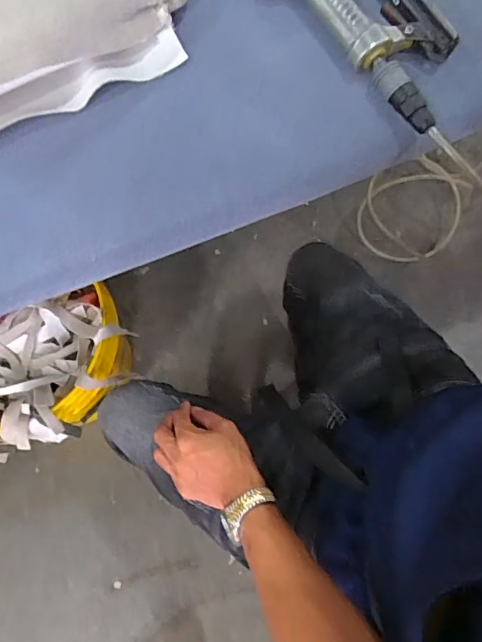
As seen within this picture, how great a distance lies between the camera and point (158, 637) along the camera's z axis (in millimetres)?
1000

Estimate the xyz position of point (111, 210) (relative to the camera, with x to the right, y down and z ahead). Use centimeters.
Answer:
(-11.8, -10.2, 43.8)

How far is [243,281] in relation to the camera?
1.143 metres

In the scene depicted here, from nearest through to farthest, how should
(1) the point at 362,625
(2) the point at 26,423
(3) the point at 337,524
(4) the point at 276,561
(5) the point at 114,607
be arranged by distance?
(1) the point at 362,625 → (4) the point at 276,561 → (3) the point at 337,524 → (2) the point at 26,423 → (5) the point at 114,607

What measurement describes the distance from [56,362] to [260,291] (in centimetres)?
53.8

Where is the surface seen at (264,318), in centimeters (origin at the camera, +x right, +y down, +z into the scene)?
(5.6, -0.9, 118.2)

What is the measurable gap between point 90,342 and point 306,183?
1.615 feet

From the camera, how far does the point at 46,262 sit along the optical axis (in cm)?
42.1

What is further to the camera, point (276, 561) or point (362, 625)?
point (276, 561)

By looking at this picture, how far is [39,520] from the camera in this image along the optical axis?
3.445 feet

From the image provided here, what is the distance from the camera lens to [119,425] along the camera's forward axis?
25.52 inches

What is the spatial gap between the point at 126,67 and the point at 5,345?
503 mm

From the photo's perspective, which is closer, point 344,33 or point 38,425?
point 344,33

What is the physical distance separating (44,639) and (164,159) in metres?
0.994

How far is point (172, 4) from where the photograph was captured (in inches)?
18.13

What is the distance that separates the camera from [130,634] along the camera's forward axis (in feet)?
3.283

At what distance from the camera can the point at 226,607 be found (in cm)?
101.0

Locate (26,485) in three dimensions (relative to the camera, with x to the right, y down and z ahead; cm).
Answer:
(-46.7, 35.4, 106.5)

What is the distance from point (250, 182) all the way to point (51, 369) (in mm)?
493

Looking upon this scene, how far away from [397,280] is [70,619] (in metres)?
1.071

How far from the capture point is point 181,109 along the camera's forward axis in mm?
472

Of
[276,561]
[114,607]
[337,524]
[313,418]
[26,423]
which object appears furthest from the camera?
[114,607]
